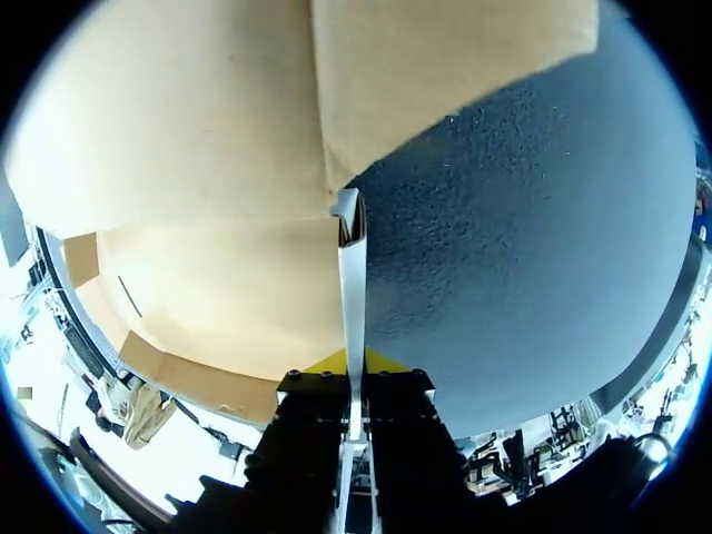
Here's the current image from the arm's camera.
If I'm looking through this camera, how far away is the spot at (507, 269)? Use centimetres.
Somewhere near 9.7 centimetres.
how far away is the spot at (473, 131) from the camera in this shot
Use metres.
I'd estimate 0.070 metres.
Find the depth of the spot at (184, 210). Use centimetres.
The camera is 8.9 centimetres from the spot at (184, 210).
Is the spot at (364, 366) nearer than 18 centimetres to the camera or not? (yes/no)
yes
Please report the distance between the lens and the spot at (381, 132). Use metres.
That's 0.076 metres.
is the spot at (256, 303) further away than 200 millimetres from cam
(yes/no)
no
